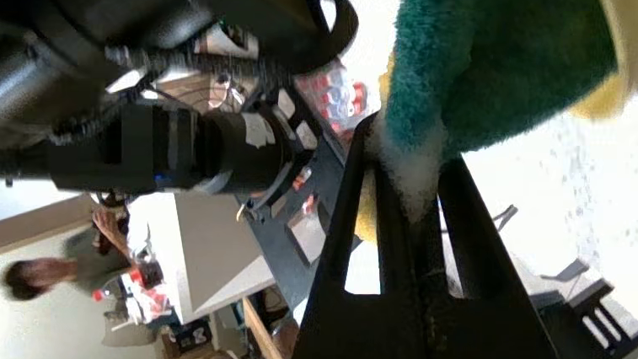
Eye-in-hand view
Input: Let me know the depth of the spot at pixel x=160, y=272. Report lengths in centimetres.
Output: 176.7 cm
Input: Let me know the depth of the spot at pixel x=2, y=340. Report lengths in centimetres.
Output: 366.9 cm
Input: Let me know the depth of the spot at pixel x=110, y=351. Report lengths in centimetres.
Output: 418.5 cm
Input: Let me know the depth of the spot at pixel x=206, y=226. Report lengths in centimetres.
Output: 161.8 cm
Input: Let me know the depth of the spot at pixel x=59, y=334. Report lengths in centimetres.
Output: 388.0 cm
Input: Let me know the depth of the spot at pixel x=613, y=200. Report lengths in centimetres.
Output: 24.4 cm
